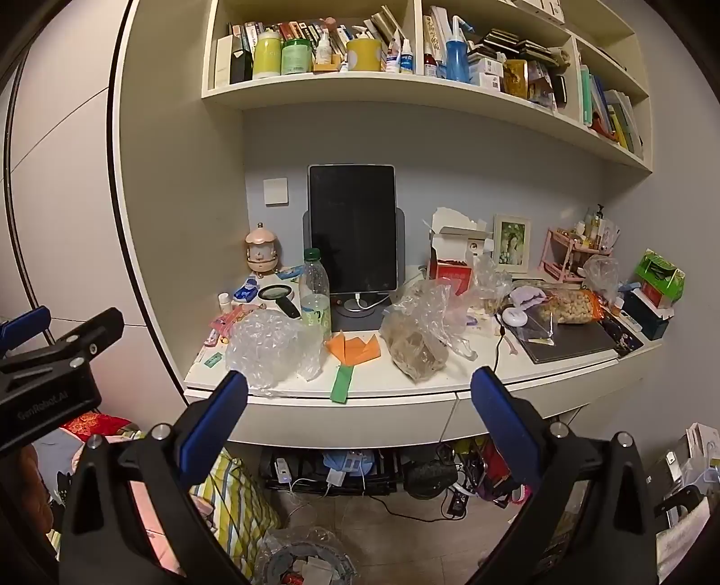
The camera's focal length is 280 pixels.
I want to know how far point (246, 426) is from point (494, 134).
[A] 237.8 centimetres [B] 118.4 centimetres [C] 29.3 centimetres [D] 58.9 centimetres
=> [B]
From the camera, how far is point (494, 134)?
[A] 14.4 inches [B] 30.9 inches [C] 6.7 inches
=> [B]
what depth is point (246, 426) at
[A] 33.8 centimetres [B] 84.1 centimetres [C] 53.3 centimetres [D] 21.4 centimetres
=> [C]
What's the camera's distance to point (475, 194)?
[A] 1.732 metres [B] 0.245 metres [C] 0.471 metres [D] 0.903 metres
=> [D]
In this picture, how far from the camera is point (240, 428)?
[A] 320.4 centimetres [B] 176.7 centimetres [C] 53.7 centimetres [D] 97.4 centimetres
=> [C]
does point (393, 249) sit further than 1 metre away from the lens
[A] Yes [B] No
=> [B]
